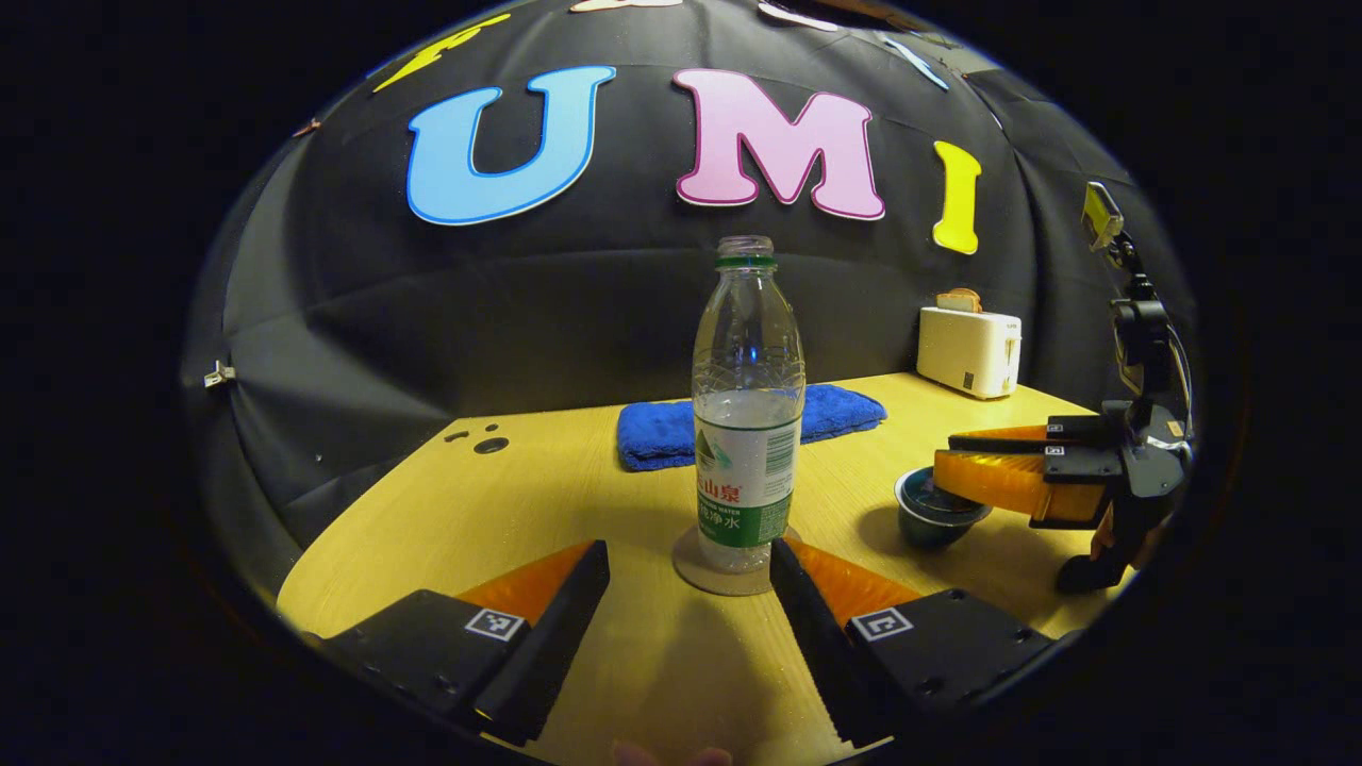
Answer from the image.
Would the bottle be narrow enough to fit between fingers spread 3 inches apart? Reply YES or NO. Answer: YES
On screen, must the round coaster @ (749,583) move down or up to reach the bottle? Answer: up
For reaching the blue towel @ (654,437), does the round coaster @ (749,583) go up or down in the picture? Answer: up
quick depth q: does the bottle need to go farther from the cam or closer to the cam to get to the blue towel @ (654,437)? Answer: farther
